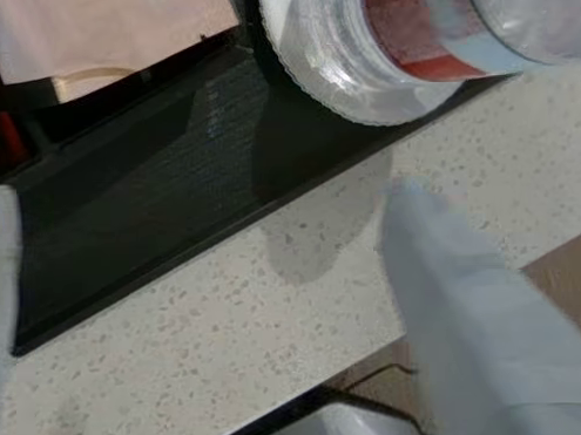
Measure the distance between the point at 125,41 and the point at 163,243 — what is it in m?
0.11

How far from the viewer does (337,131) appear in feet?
1.18

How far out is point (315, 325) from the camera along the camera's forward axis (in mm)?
363

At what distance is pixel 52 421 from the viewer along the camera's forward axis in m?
0.31

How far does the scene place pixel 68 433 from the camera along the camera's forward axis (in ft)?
1.03

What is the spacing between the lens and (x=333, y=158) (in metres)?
0.36

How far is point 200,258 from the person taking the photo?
1.125 feet

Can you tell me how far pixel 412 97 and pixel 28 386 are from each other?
20.7 centimetres

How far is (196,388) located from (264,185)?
0.10 m

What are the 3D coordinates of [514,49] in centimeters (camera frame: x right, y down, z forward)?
(6.4, -5.0, 24.7)

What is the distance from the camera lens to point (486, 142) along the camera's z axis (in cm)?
41.4

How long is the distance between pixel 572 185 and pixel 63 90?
303 millimetres

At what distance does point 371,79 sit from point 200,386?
151 mm

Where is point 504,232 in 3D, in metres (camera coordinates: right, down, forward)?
(0.106, 0.009, 0.422)

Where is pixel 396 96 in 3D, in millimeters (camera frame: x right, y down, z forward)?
(42, -51, 344)

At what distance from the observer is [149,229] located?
0.32m

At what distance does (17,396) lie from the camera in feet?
1.00
